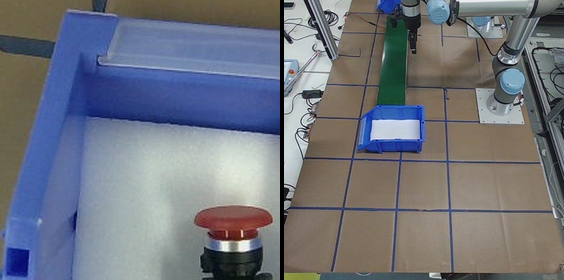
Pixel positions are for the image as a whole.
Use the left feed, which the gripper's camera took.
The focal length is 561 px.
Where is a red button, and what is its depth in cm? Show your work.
Pixel: (232, 221)
Endpoints: (194, 222), (271, 222)
Apparent size = 271 - 194 = 77 px
True size ≈ 3.9 cm
Depth = focal length · true size / apparent size = 561 · 3.9 / 77 = 28.4 cm
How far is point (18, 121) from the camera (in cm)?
33.8
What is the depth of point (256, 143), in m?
0.304
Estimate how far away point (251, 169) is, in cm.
30.5
